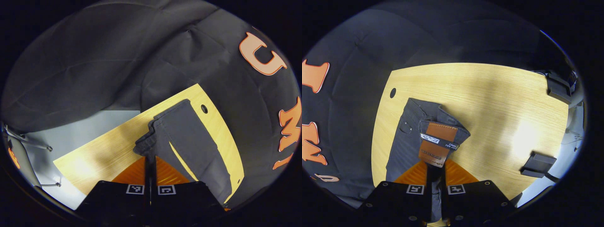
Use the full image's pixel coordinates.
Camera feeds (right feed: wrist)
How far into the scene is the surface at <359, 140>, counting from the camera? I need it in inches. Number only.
13.8
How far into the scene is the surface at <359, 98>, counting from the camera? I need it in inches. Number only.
12.2
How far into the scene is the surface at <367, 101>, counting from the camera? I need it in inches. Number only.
13.9
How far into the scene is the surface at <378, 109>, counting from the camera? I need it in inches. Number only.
16.3
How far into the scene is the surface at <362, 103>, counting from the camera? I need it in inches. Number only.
12.9
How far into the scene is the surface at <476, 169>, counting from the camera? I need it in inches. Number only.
6.8
